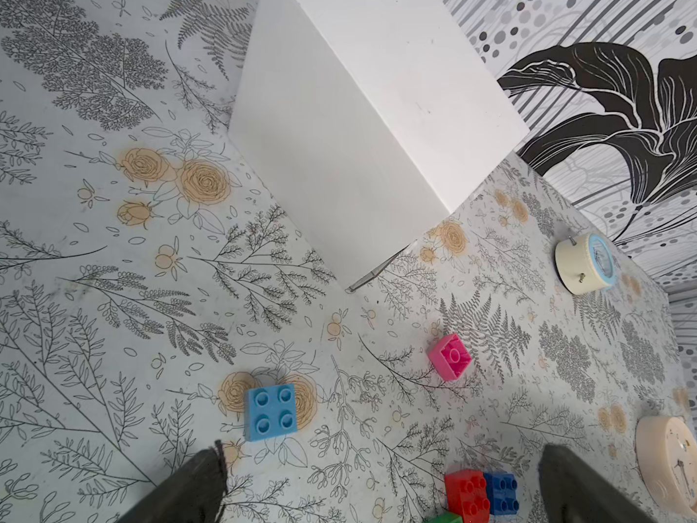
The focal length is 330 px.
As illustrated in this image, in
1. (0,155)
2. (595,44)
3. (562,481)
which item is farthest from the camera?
(595,44)

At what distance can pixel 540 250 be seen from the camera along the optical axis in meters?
0.494

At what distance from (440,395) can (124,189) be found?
12.46 inches

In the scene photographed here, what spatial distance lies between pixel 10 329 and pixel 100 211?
8.3 cm

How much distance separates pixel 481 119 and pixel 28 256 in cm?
31.3

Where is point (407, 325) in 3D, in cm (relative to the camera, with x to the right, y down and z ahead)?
(6.2, 6.1, 33.2)

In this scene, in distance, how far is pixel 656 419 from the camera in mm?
458

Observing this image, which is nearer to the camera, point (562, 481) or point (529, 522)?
point (562, 481)

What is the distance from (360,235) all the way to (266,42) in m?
0.132

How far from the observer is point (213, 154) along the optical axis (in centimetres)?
29.9

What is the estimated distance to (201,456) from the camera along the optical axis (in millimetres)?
89

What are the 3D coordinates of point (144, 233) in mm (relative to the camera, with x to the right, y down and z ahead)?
(-145, -18, 253)

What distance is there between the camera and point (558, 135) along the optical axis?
1.797 feet

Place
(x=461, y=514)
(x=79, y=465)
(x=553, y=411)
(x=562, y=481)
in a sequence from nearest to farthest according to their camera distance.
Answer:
(x=562, y=481)
(x=79, y=465)
(x=461, y=514)
(x=553, y=411)

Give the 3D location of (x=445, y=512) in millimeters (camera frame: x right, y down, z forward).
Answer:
(89, 212, 284)

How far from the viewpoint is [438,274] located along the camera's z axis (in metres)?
0.376

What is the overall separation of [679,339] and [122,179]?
3.423ft

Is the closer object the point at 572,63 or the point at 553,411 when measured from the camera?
the point at 553,411

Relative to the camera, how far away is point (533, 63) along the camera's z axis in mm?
484

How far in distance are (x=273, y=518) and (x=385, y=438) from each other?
103mm

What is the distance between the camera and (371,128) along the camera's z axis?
199 millimetres

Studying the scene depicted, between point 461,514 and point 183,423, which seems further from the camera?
point 461,514

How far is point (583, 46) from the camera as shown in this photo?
451 millimetres
